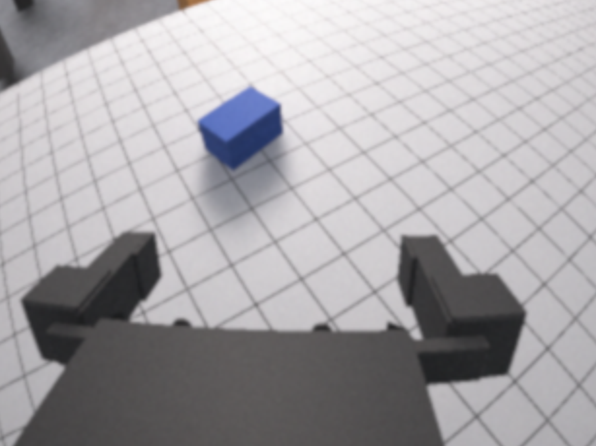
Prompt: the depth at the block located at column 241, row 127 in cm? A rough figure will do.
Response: 29

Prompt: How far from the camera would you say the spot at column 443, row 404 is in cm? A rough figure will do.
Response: 21

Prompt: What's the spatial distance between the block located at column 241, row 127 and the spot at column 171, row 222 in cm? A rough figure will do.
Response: 8

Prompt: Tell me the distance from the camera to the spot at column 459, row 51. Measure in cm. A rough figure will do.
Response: 39

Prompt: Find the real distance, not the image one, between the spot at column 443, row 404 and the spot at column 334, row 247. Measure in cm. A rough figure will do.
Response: 12

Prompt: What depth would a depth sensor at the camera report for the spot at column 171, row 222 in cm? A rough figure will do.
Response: 29

